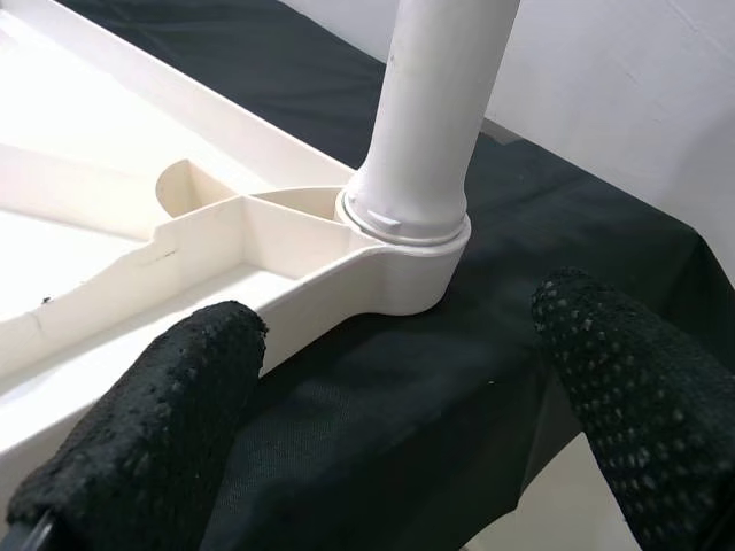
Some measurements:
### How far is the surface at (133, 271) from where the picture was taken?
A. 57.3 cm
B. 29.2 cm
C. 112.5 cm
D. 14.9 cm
D

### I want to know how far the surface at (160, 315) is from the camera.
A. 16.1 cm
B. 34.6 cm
A

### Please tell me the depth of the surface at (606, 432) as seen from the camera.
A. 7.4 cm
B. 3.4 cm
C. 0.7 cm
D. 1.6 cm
A

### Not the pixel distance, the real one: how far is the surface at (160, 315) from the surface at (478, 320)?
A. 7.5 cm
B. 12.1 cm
B

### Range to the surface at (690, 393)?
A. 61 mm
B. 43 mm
A

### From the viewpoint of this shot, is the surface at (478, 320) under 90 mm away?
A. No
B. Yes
A

